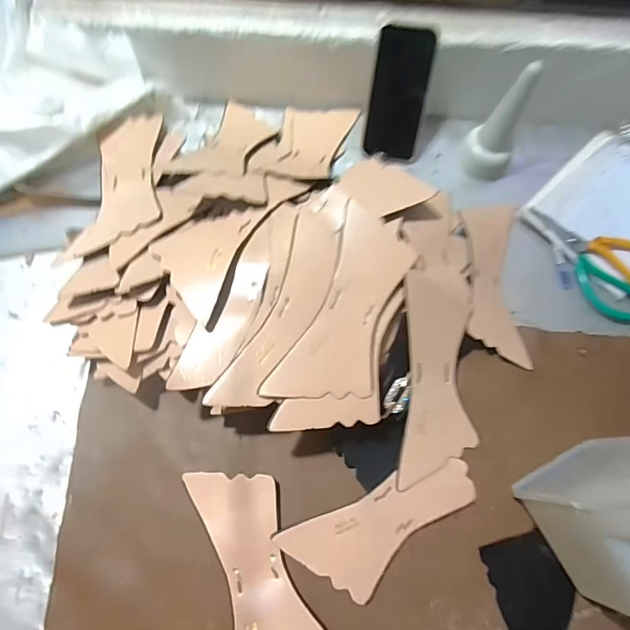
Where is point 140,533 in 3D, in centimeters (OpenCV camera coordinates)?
(-17.6, 22.1, 45.1)

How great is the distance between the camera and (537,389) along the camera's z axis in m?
0.522

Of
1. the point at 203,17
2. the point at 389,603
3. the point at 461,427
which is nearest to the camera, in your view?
the point at 389,603

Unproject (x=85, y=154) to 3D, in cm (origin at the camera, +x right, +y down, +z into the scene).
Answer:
(-28.7, -20.1, 55.9)

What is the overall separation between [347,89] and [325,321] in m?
0.380

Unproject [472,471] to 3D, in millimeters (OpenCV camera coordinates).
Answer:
(168, 166, 476)

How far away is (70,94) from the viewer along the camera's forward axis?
0.537m

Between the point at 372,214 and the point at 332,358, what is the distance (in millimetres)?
159

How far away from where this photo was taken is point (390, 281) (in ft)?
1.523

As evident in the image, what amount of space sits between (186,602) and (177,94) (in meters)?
0.630

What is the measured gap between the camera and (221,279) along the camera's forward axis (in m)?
0.452

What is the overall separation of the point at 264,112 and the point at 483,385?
0.479 meters

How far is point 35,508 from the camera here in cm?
45.3

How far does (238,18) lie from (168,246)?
0.311 m

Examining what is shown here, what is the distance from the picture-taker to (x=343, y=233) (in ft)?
1.560

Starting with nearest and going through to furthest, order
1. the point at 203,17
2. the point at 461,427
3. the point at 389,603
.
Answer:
the point at 389,603 < the point at 461,427 < the point at 203,17

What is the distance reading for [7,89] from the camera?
0.545 metres

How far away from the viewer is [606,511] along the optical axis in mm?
347

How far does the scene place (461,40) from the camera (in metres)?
0.553

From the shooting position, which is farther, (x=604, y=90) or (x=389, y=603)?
(x=604, y=90)

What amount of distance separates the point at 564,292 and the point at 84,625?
63.7cm

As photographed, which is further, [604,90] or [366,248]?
[604,90]

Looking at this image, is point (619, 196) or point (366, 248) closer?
point (366, 248)
